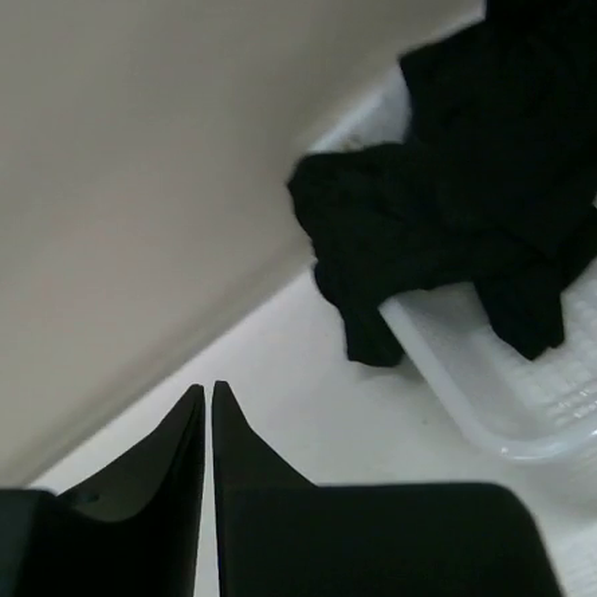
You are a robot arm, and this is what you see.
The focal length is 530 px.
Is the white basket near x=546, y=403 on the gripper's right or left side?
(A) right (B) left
(A)
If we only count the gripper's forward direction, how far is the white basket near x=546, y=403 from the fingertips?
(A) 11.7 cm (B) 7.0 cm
(A)
